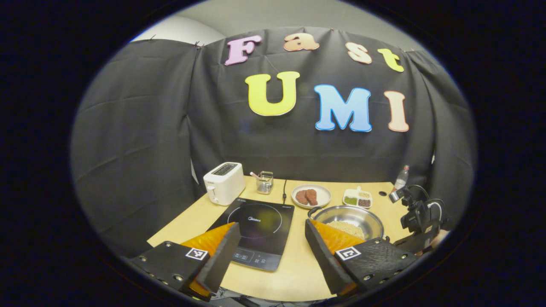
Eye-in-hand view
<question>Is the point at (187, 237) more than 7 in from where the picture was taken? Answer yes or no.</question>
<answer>yes</answer>
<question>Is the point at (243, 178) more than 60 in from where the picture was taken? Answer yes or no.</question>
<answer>no</answer>
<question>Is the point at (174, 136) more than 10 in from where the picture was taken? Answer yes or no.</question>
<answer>yes</answer>
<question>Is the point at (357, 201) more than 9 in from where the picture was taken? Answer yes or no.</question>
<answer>yes</answer>
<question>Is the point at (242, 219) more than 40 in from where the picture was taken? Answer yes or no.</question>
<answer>no</answer>
